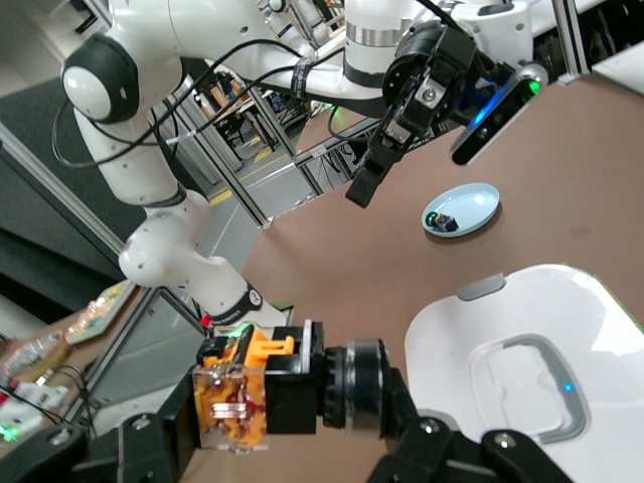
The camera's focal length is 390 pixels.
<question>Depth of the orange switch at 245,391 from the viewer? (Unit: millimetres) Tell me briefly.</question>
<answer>Around 124 millimetres.</answer>
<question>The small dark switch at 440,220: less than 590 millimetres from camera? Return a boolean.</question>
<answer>false</answer>
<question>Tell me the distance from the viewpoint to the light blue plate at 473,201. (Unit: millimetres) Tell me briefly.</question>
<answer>925 millimetres or so.</answer>
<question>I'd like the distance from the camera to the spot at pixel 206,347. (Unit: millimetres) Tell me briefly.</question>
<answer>Its depth is about 133 millimetres.</answer>
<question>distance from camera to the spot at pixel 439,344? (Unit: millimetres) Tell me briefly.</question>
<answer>It's 485 millimetres away.</answer>
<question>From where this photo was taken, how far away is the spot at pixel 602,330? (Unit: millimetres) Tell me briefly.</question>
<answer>Approximately 393 millimetres.</answer>
